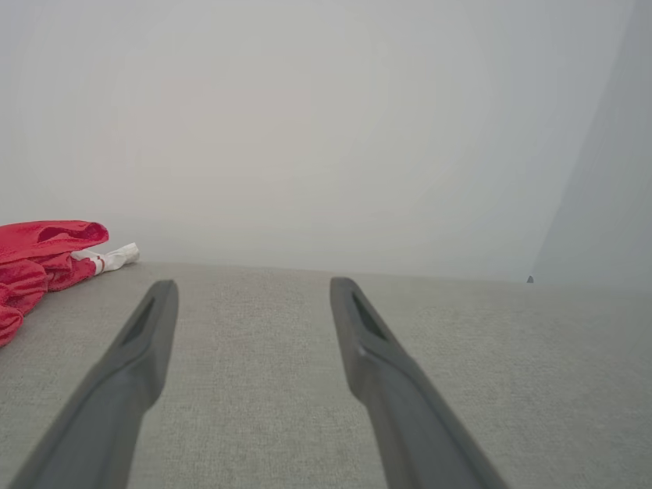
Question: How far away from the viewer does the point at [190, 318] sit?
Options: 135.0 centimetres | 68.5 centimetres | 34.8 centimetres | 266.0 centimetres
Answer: 34.8 centimetres

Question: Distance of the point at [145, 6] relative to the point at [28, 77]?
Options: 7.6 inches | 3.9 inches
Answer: 7.6 inches

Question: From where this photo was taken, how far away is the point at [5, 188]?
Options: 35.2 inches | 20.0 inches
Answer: 20.0 inches

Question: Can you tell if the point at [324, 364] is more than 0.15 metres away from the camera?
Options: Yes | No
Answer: Yes

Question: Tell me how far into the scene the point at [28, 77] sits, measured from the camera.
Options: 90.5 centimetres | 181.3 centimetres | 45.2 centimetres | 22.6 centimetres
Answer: 45.2 centimetres

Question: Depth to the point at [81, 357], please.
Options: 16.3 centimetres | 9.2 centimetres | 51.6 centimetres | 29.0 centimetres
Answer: 29.0 centimetres

